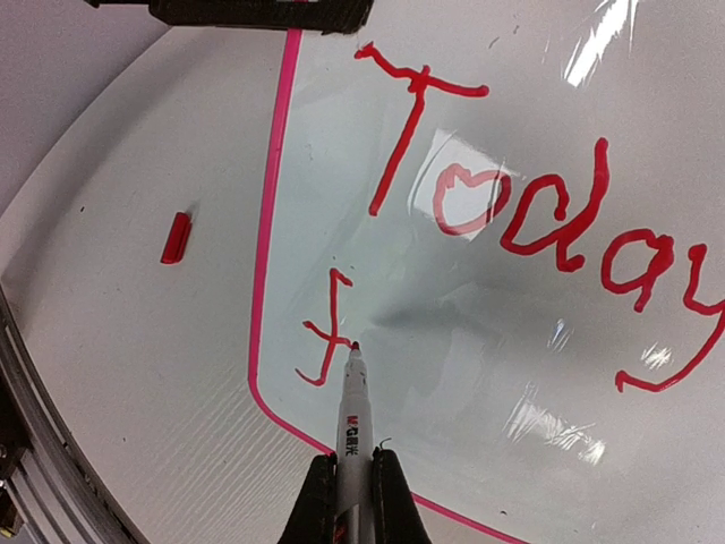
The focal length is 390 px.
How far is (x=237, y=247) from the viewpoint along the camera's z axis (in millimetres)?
285

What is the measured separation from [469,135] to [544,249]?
0.045 m

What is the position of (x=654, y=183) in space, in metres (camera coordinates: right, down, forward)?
(0.091, -0.027, 0.093)

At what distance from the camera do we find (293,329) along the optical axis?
0.186 meters

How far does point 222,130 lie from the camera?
1.062 feet

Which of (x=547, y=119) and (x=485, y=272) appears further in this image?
(x=485, y=272)

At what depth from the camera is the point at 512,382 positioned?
0.467 ft

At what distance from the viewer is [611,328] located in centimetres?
11.6

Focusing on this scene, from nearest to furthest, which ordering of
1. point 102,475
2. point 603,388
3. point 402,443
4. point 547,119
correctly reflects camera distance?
point 547,119 < point 603,388 < point 402,443 < point 102,475

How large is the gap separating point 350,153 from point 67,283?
32.1cm

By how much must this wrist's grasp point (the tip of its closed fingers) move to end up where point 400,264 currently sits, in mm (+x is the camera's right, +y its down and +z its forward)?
(18, -55, 53)

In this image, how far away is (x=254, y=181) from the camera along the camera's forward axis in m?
0.301

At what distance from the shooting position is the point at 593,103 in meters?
0.094

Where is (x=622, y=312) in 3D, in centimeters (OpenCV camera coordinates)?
(9.1, 1.4, 11.2)

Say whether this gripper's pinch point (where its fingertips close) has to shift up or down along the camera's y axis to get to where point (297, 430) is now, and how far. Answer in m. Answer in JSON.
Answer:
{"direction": "down", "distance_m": 0.043}

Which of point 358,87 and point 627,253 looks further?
point 358,87

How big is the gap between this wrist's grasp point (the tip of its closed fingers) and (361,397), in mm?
29

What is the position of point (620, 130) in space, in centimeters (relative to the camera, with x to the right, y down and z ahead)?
(7.9, -4.2, 9.3)

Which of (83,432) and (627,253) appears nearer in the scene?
(627,253)

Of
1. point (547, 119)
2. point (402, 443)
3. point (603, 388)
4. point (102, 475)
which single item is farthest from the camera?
point (102, 475)

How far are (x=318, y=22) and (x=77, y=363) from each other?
12.82 inches

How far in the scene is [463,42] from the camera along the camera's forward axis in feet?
0.342

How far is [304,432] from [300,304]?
0.090 meters

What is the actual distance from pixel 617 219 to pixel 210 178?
0.298 m

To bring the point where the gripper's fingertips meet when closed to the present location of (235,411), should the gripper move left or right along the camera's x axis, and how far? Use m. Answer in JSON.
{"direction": "left", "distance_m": 0.082}

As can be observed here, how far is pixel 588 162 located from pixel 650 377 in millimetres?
84

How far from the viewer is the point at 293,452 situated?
0.770ft
